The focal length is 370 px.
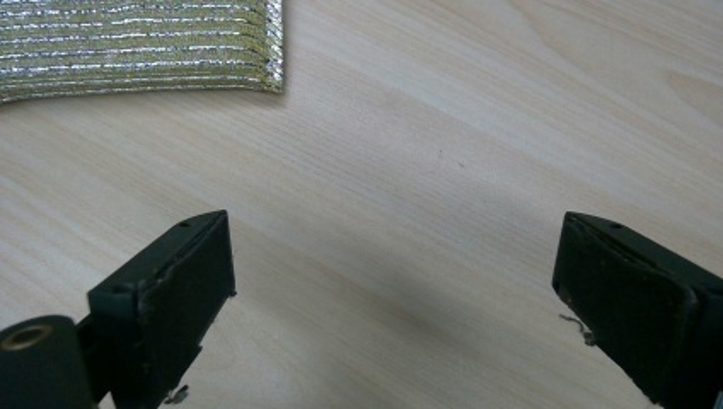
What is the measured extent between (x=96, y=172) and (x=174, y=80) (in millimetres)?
51

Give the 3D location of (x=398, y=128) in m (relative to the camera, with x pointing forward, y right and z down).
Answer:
(0.160, 0.016, -0.032)

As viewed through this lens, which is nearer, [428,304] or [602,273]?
[602,273]

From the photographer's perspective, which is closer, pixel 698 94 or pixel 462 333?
pixel 462 333

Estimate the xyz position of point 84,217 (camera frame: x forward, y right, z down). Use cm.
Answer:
(14.9, -11.2, 0.5)

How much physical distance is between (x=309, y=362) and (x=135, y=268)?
0.091 m

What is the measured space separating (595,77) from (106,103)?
0.217m

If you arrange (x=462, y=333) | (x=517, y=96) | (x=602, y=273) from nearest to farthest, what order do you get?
1. (x=602, y=273)
2. (x=462, y=333)
3. (x=517, y=96)

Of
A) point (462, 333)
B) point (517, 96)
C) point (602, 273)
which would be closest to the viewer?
point (602, 273)

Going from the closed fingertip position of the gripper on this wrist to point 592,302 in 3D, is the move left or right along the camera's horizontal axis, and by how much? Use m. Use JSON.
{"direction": "right", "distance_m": 0.041}

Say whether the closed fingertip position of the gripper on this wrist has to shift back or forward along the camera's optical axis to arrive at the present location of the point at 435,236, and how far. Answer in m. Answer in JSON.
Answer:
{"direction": "forward", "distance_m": 0.038}

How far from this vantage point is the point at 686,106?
164mm

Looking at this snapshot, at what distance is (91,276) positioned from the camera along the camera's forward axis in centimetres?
14.4

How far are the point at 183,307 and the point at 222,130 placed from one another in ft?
0.342

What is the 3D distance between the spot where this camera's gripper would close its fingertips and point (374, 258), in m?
0.039

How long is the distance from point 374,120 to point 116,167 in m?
0.110

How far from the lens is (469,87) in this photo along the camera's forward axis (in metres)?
0.164

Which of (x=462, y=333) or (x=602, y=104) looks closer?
(x=462, y=333)

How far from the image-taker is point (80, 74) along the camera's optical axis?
14.6 centimetres

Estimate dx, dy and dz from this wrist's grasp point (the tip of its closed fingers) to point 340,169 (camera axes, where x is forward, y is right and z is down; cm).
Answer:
(4.3, -1.7, -2.1)

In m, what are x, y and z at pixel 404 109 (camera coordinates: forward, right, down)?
(0.161, 0.019, -0.041)

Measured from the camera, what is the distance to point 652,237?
0.152 meters

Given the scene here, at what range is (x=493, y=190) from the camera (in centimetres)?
15.5

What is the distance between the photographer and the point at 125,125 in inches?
6.20

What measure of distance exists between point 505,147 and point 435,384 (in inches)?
3.95

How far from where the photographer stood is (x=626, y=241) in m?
0.073

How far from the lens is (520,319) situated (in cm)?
14.4
